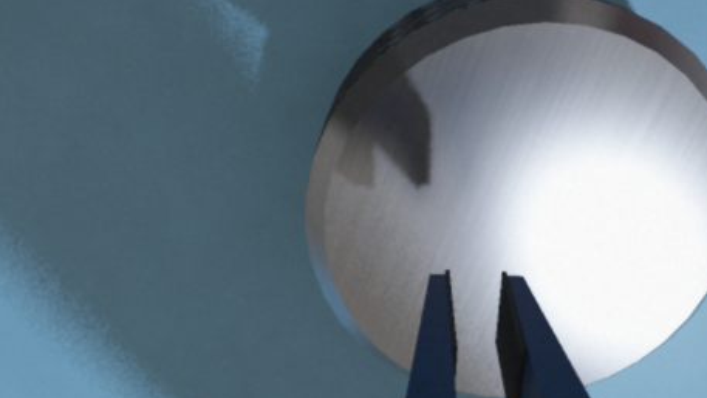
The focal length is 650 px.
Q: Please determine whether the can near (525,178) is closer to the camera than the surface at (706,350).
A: Yes.
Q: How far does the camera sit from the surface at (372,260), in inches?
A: It's about 4.9 inches away.
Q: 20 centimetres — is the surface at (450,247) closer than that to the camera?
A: Yes.
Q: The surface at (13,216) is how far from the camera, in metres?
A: The surface at (13,216) sits about 0.164 metres away.
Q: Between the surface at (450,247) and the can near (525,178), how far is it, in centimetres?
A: About 1.9 centimetres.
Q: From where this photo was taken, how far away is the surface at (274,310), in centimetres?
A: The camera is 17.0 centimetres from the surface at (274,310).
